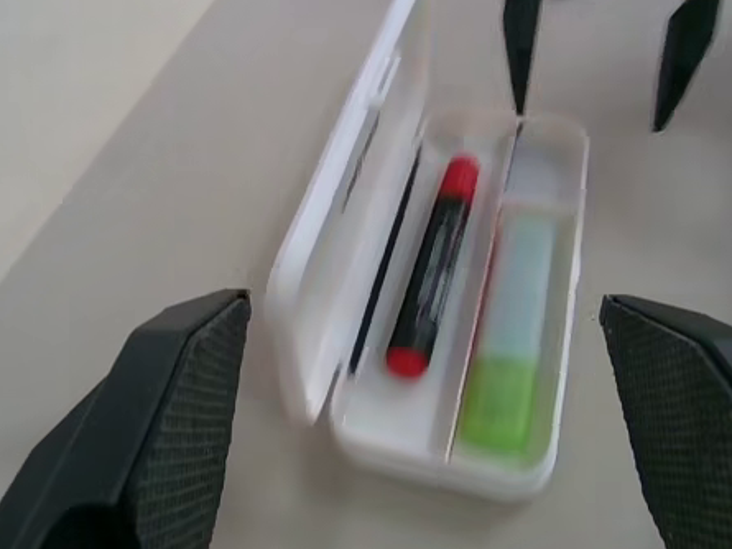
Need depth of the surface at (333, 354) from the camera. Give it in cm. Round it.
25 cm

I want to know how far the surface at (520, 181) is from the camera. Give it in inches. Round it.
12 in

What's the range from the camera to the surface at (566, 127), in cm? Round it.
33 cm

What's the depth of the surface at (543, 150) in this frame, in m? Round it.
0.33 m

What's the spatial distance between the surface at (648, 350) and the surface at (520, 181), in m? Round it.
0.24 m

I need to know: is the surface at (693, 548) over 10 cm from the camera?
no

